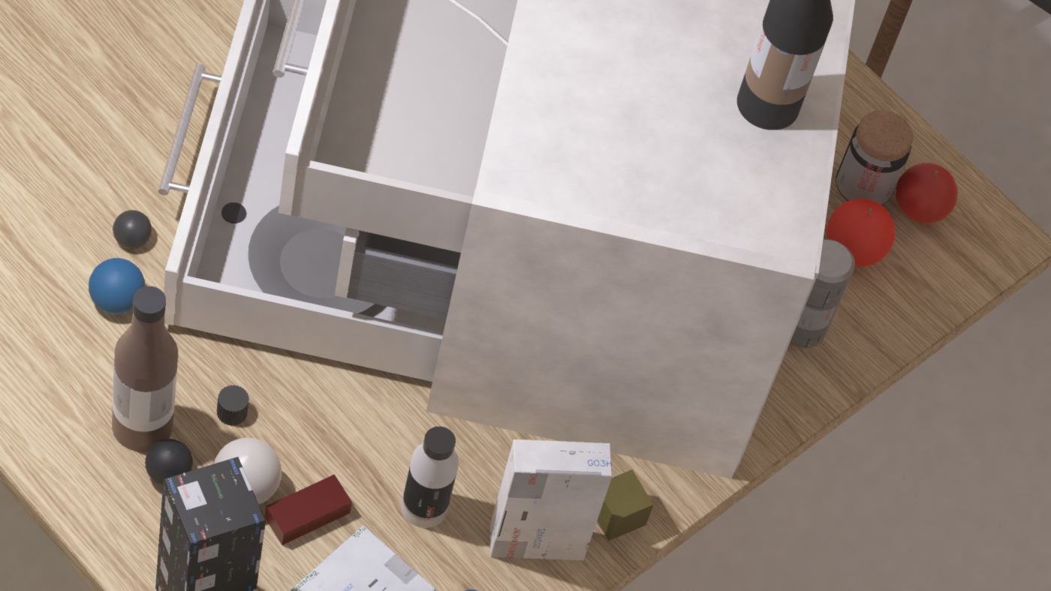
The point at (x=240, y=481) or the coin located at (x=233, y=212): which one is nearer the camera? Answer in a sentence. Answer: Between the point at (x=240, y=481) and the coin located at (x=233, y=212), the one that comes first in depth is the point at (x=240, y=481).
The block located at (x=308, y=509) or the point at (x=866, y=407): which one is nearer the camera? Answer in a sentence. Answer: Between the block located at (x=308, y=509) and the point at (x=866, y=407), the one that comes first in depth is the block located at (x=308, y=509).
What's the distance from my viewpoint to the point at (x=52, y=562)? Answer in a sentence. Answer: Looking through the camera, the point at (x=52, y=562) is about 3.54 m away.
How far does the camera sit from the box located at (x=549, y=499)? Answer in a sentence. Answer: From where the picture was taken, the box located at (x=549, y=499) is about 2.69 m away.
